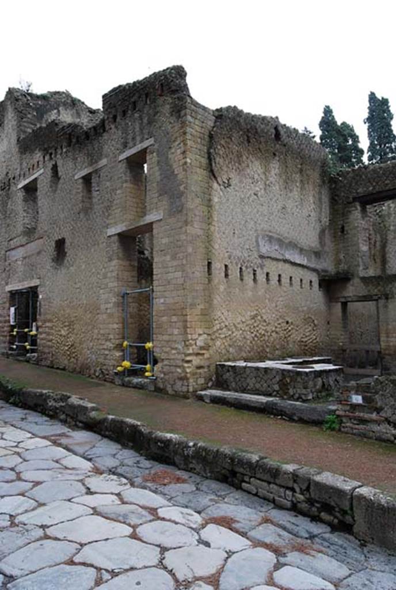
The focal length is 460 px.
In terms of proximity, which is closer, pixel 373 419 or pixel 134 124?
pixel 373 419

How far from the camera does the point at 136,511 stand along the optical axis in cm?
361

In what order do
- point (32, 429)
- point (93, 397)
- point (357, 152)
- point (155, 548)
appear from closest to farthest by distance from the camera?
point (155, 548), point (32, 429), point (93, 397), point (357, 152)

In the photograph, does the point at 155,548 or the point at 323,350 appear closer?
the point at 155,548

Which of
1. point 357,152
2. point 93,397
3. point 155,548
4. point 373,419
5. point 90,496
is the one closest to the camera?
point 155,548

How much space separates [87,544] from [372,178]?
11104 millimetres

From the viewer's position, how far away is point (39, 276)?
1262 centimetres

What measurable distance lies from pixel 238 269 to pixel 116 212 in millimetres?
2882

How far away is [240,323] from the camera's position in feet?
28.6

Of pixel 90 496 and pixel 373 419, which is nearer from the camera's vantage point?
pixel 90 496

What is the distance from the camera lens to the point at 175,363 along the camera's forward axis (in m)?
7.84

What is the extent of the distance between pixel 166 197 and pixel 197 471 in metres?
5.04

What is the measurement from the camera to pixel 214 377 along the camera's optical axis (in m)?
8.02

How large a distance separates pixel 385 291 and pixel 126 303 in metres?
6.17

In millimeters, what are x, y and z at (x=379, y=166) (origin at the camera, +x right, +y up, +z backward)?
(4600, 3244, -11641)

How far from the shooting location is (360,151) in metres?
22.9

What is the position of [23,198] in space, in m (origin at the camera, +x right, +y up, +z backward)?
(-5.14, 2.85, -13.58)

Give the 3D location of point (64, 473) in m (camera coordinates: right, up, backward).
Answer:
(-1.29, -1.73, -4.45)

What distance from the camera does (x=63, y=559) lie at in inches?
109

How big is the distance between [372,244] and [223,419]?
1004 cm

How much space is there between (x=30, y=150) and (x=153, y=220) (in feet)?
22.5

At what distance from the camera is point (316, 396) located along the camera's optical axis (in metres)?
6.76

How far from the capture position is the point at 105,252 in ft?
32.5
